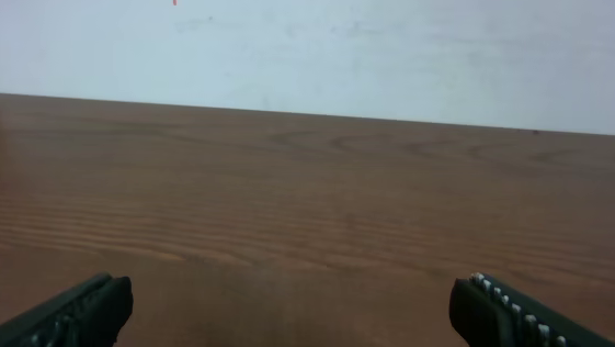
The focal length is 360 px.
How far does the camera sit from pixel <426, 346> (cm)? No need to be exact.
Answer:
27 cm from the camera.
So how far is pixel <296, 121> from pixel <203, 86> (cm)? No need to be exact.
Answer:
Roughly 17 cm.
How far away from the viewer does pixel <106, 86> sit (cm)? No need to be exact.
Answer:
Maybe 59 cm.
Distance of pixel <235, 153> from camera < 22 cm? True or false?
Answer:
false
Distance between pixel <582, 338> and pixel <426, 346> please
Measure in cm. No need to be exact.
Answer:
It's about 23 cm.
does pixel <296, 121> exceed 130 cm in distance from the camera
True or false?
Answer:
false
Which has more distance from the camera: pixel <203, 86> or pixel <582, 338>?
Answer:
Probably pixel <203, 86>.
